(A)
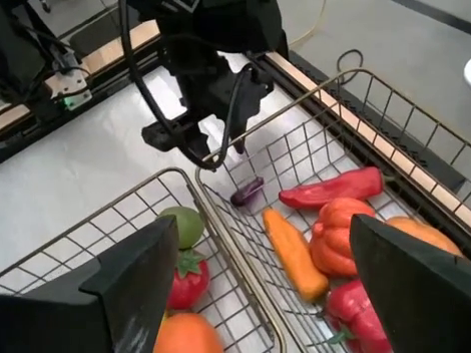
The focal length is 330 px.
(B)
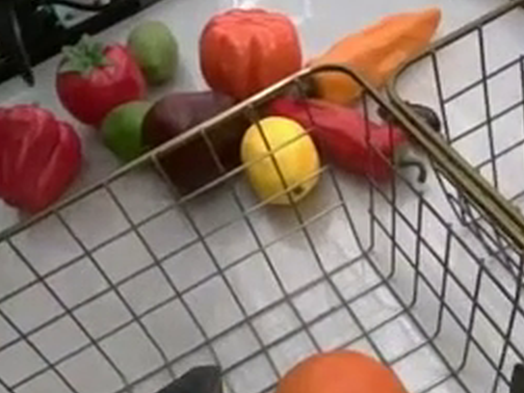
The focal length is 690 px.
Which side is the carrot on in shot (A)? right
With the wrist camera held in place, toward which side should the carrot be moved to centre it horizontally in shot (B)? left
